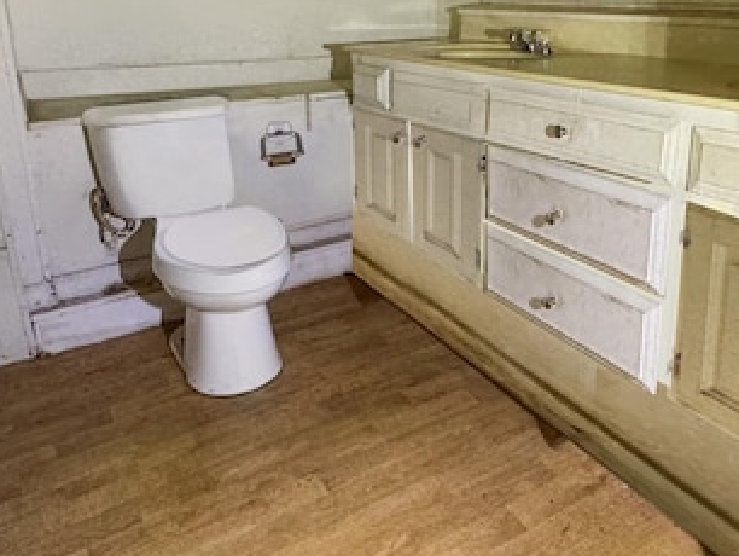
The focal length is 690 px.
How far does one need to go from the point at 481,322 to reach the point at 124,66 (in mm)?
1386

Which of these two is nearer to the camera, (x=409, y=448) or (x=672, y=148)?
(x=672, y=148)

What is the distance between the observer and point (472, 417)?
191cm

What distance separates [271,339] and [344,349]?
259 millimetres

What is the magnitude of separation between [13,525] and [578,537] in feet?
3.90

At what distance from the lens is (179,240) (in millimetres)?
1992

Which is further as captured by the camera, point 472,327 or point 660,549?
point 472,327

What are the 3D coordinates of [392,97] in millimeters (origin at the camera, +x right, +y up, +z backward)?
(73, 553, -2054)

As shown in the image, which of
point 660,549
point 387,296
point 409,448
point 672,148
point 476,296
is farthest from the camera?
point 387,296

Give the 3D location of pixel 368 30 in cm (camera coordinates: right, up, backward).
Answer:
(0, 94, -253)

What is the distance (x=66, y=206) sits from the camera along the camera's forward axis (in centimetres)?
216

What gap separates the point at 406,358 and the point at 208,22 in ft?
4.20

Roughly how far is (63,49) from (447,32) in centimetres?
134

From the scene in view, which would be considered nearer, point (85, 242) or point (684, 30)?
point (684, 30)

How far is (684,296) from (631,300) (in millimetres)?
122

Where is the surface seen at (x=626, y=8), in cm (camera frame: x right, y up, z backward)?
(73, 76, -181)

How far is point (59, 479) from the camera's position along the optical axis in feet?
5.80

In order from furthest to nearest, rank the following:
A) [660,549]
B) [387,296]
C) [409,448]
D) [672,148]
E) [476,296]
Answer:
1. [387,296]
2. [476,296]
3. [409,448]
4. [660,549]
5. [672,148]

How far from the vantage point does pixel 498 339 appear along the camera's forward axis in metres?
2.07

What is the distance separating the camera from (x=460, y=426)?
6.16ft

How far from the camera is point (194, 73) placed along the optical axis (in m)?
2.32

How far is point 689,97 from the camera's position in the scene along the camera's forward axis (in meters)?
1.16

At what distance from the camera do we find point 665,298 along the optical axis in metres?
1.34
